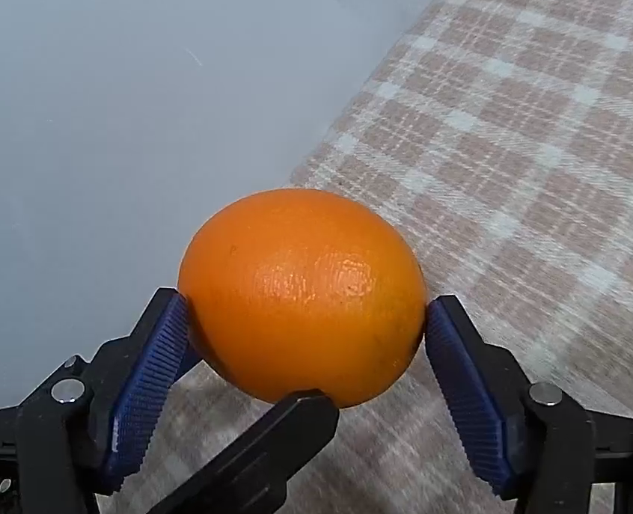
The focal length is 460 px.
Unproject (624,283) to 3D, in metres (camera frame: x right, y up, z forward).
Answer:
(0.112, -0.014, 0.141)

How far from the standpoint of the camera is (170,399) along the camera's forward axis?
0.234 metres

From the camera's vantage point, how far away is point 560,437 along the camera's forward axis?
6.6cm

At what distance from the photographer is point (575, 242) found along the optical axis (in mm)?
157

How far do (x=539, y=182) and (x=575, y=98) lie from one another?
0.046 meters

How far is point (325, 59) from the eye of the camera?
0.231 metres

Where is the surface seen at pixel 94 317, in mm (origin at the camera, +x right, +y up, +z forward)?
(-115, -35, 221)

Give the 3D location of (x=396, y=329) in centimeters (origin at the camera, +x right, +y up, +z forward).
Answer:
(1.9, -1.7, 10.7)

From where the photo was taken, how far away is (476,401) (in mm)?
81

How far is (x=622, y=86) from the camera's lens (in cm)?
16.2

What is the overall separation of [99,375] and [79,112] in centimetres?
13.1

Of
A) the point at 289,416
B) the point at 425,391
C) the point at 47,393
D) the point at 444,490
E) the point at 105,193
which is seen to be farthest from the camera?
the point at 105,193

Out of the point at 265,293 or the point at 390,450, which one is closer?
the point at 265,293

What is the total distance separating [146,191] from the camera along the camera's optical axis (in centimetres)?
20.6

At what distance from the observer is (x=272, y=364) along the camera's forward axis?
10.5 cm

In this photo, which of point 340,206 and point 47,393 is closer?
point 47,393

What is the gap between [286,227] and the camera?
108mm

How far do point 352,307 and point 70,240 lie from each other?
153mm

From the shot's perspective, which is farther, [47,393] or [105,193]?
[105,193]

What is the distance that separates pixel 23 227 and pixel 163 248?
0.074 metres

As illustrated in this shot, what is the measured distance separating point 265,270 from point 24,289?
0.504 ft

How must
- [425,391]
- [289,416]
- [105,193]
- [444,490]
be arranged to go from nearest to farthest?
[289,416] < [444,490] < [425,391] < [105,193]

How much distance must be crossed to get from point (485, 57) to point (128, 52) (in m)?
0.174
